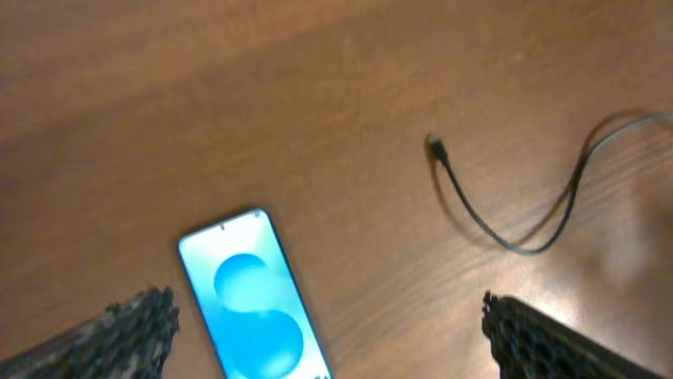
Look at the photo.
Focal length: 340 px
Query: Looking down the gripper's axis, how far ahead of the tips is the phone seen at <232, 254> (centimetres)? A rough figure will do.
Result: approximately 15 cm
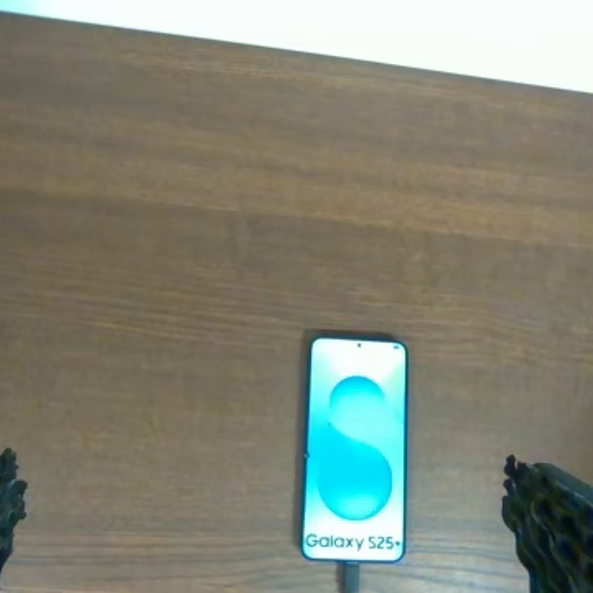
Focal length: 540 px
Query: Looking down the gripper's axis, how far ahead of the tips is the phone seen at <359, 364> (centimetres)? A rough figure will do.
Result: approximately 27 cm
